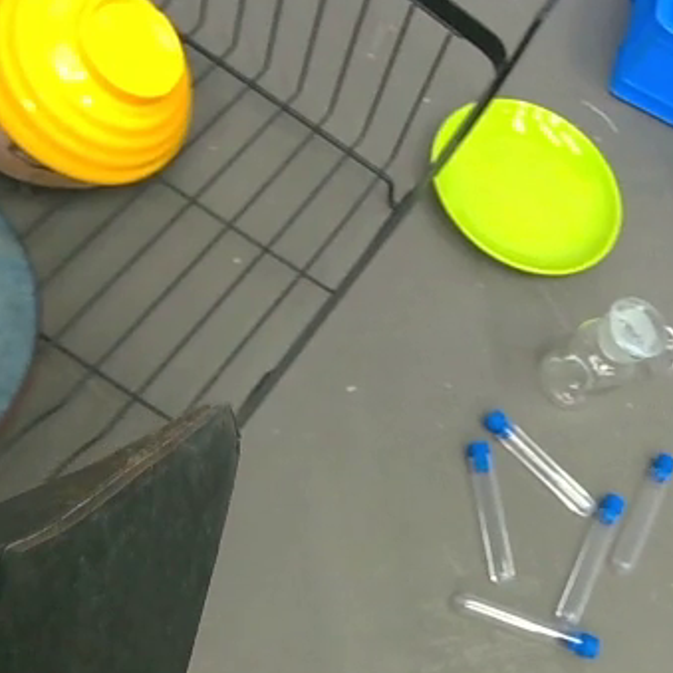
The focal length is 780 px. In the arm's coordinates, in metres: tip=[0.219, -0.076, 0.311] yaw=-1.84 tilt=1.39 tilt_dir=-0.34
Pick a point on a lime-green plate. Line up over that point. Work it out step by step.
Lime-green plate: at (527, 187)
Where the gripper would land: (258, 623)
Gap right in the image ≈ 0.156 m
Gap up in the image ≈ 0.312 m
Image right, in the arm's axes = (cos(yaw), sin(yaw)) = (cos(-1.84), sin(-1.84)) = (-0.266, -0.964)
Image up, in the arm's axes = (-sin(yaw), cos(yaw)) = (0.964, -0.266)
Move = gap right × image right + gap up × image up = 0.156 × (-0.266, -0.964) + 0.312 × (0.964, -0.266) = (0.259, -0.233) m
Goal = tip + move = (0.219, -0.076) + (0.259, -0.233) = (0.478, -0.309) m
Distance to move = √(0.259² + (-0.233)²) = 0.348 m
Lined up before moving (within 0.02 m)? 0.348 ≥ 0.02, so no
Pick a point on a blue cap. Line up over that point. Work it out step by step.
Blue cap: at (610, 509)
Where the gripper would land: (258, 623)
Gap right in the image ≈ 0.208 m
Gap up in the image ≈ 0.078 m
Image right, in the arm's axes = (cos(yaw), sin(yaw)) = (cos(-1.84), sin(-1.84)) = (-0.266, -0.964)
Image up, in the arm's axes = (-sin(yaw), cos(yaw)) = (0.964, -0.266)
Move = gap right × image right + gap up × image up = 0.208 × (-0.266, -0.964) + 0.078 × (0.964, -0.266) = (0.020, -0.221) m
Goal = tip + move = (0.219, -0.076) + (0.020, -0.221) = (0.239, -0.297) m
Distance to move = √(0.020² + (-0.221)²) = 0.222 m
Lined up before moving (within 0.02 m)? 0.222 ≥ 0.02, so no
